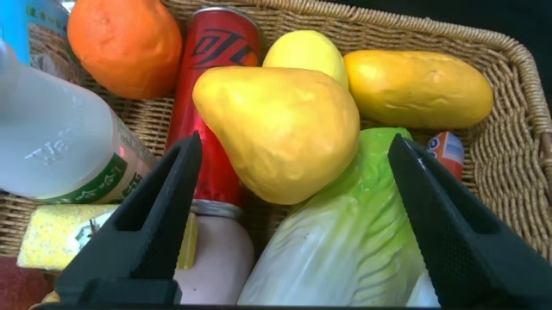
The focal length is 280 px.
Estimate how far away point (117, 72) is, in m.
0.178
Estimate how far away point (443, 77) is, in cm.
19.9
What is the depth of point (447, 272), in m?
0.086
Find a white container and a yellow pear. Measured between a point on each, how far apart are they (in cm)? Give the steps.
White container: at (75, 159), depth ≈ 10.6 cm
Yellow pear: at (279, 112), depth ≈ 12.7 cm
Difference across the image ≈ 8.1 cm
Depth difference = 12.7 − 10.6 = 2.1 cm
Distance = √(difference across the image² + depth difference²) = √(8.1² + 2.1²) = 8.4 cm
